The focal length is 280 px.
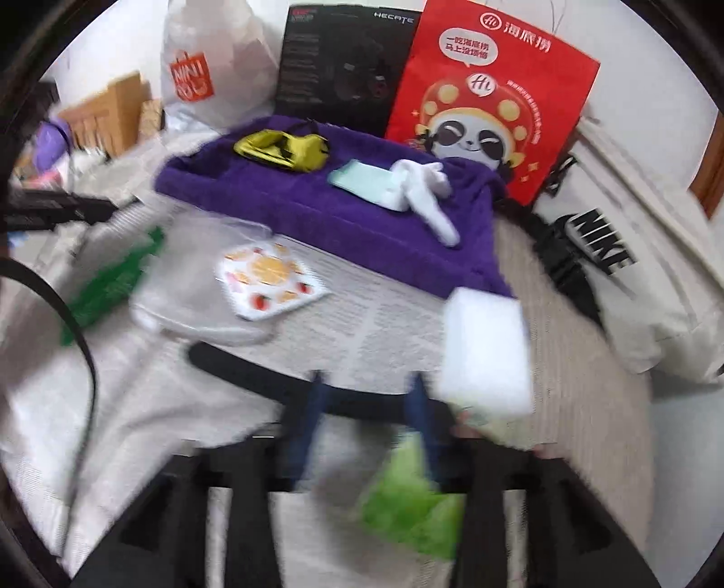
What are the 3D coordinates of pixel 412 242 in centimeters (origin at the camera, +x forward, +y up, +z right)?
(24.0, 5.7, 3.9)

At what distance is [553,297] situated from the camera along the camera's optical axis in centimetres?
25.5

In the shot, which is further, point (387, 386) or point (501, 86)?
point (501, 86)

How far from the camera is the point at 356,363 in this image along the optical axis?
6.51 inches

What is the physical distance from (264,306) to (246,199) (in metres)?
0.096

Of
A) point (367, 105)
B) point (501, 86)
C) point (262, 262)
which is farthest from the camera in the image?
point (367, 105)

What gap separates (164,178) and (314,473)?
0.297 metres

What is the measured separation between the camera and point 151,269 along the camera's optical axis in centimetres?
16.2

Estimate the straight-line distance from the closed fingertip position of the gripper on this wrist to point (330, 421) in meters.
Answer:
0.035

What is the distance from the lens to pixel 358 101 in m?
0.323

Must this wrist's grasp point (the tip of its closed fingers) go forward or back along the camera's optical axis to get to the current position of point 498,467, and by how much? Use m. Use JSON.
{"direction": "back", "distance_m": 0.065}

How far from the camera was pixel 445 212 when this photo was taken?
285 mm

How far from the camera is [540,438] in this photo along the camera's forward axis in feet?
0.506

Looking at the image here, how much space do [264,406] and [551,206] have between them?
380 mm

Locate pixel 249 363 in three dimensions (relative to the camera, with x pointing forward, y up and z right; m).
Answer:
(0.147, -0.032, -0.068)

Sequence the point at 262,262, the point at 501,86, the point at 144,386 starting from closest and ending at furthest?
1. the point at 144,386
2. the point at 262,262
3. the point at 501,86

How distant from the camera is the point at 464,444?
7.7cm

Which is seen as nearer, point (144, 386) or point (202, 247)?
point (144, 386)

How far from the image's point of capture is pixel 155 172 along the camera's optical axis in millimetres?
262

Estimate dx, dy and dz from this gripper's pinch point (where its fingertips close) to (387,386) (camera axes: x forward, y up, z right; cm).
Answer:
(3.1, -1.1, 1.1)

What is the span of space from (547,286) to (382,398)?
0.771ft

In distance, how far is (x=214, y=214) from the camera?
209 mm

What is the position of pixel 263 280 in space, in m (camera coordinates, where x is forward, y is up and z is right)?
(0.176, 0.018, -0.070)

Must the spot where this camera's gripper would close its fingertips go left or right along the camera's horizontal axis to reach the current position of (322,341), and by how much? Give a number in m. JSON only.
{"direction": "left", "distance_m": 0.029}

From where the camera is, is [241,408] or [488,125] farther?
[488,125]

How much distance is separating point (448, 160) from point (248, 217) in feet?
0.846

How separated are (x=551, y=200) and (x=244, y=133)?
1.355 ft
